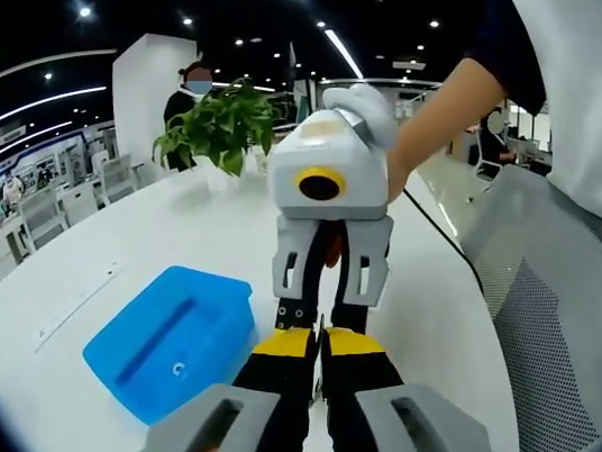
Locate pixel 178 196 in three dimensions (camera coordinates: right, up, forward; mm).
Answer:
(-424, 100, 734)

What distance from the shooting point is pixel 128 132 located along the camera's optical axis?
93.67 inches

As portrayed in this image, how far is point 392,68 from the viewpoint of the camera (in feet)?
14.308

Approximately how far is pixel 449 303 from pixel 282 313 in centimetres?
20.5

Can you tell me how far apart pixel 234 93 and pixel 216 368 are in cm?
70.2

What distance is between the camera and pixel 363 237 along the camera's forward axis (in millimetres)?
156

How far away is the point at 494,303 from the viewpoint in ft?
0.760

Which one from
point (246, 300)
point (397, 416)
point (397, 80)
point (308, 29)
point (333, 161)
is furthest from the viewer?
point (397, 80)

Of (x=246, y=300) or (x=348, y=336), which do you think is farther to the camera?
(x=246, y=300)

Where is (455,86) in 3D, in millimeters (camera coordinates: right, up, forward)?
(154, 142, 171)

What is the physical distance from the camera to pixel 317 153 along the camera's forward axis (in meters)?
0.117

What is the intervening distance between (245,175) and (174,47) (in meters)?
3.128

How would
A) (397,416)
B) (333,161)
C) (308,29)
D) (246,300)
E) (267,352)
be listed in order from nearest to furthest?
(397,416), (267,352), (333,161), (246,300), (308,29)

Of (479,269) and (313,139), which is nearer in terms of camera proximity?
(313,139)

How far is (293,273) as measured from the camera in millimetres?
162

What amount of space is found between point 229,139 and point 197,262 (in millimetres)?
366

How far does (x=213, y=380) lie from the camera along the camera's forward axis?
0.547ft

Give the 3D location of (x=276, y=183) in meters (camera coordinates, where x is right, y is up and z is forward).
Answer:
(-0.014, 0.025, 0.137)

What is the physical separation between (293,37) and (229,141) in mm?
4156

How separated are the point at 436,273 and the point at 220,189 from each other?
2.184 ft

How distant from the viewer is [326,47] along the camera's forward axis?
372.4cm

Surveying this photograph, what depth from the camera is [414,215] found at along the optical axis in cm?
45.2

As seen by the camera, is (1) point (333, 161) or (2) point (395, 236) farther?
(2) point (395, 236)
